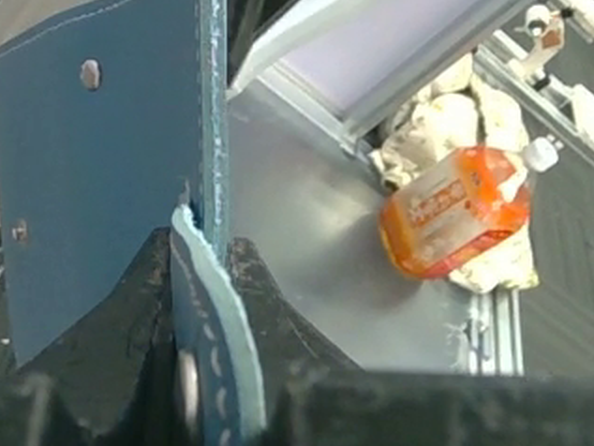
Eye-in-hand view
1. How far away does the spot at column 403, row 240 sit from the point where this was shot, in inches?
35.8 inches
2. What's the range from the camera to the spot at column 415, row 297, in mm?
926 millimetres
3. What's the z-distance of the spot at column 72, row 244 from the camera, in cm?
18.4 centimetres
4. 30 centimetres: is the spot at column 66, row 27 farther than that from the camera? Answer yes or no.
no
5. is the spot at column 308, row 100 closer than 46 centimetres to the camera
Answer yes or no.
no
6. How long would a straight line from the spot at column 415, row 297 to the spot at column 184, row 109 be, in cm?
80.5 centimetres
